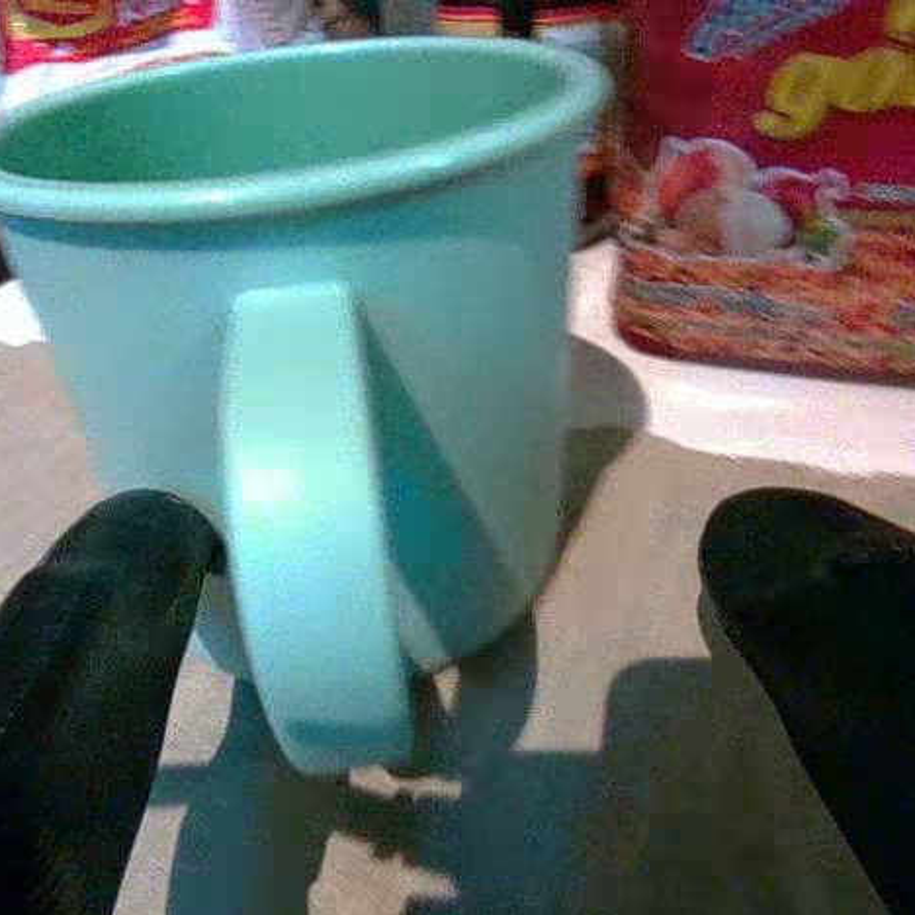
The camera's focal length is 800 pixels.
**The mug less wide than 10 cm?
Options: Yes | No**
Yes

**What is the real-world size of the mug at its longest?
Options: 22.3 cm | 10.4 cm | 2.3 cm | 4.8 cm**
10.4 cm

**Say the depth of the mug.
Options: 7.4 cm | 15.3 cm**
7.4 cm

